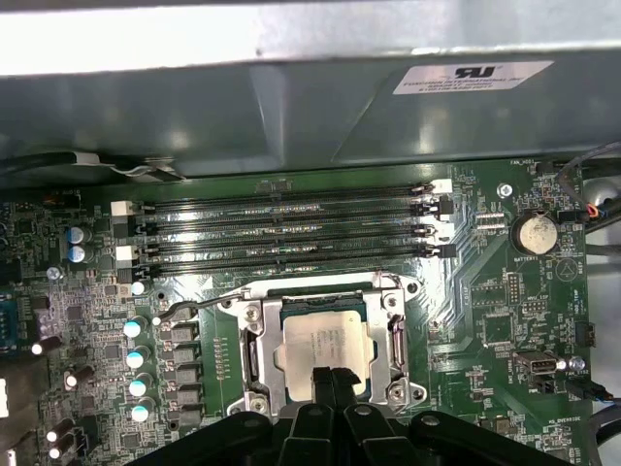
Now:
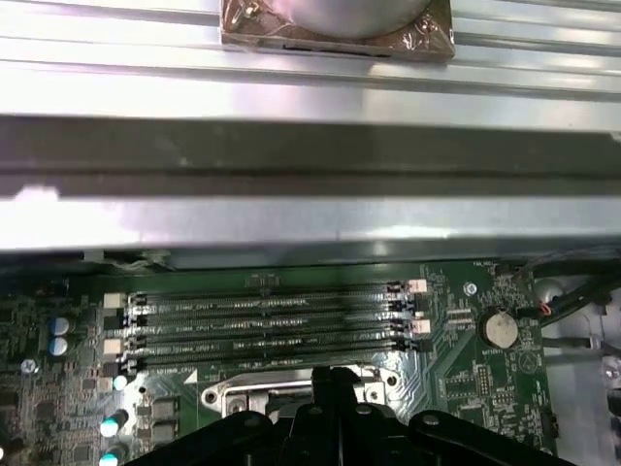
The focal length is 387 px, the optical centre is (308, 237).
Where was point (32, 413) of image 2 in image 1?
[63, 315]
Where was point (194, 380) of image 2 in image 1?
[209, 286]
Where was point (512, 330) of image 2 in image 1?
[551, 235]
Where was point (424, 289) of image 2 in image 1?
[449, 190]
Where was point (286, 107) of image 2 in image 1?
out of view
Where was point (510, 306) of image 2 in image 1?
[551, 209]
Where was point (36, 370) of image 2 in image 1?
[61, 277]
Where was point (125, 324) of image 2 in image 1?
[136, 232]
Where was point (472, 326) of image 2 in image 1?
[504, 232]
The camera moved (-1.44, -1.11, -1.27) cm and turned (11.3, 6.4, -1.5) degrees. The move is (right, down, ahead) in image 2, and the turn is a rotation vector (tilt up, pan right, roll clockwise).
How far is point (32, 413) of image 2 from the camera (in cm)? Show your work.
Match in image 1: (63, 315)
Lens distortion: small
With the camera's turn undone = (63, 315) rotated by (-11.3, -6.4, 1.5) degrees = (-25, 402)
Shift in x = -25 - 32 = -57 px
Pixels from centre = -25 - 308 = -333 px
Depth = (focal length × move right - pixels from centre × move ahead) / shift = (387 × (-1.44) - (-333) × (-1.27)) / (-57) = (-557.28 - 422.91) / (-57) = -980.19 / (-57) = 17.2 cm
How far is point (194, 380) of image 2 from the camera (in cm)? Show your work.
Match in image 1: (209, 286)
Lens distortion: small
With the camera's turn undone = (209, 286) rotated by (-11.3, -6.4, 1.5) degrees = (153, 367)
Shift in x = 153 - 194 = -41 px
Pixels from centre = 153 - 308 = -155 px
Depth = (focal length × move right - pixels from centre × move ahead) / shift = (387 × (-1.44) - (-155) × (-1.27)) / (-41) = (-557.28 - 196.85) / (-41) = -754.13 / (-41) = 18.4 cm
